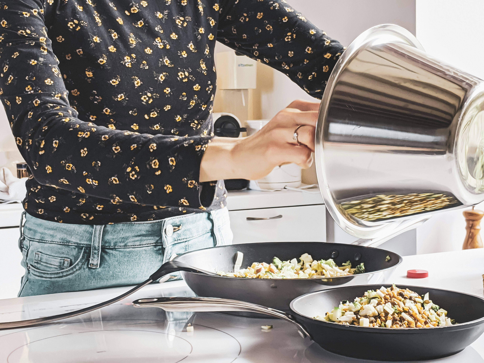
How far away does the denim waistband @ column 126, row 230 sit from the point where this was shot? Give it in metres. -> 1.22 m.
Which one's nearer, the frying pan handle @ column 215, row 307 or the jeans belt loop @ column 96, row 246? -> The frying pan handle.
Find the distance between the light blue denim jeans @ column 111, row 250 and the camera. Give it in metres. -> 1.22 m.
Does the gap between the lens and the spot at pixel column 116, row 123 exceed 2.7 m? (Y/N) -> N.
What depth does the camera see the spot at pixel column 59, row 12 at? Give it in metres. -> 1.17 m.
Give me the direct distance from the spot at pixel column 116, row 123 to the denim waistband @ column 126, row 230. Give it in metres. -> 0.17 m.
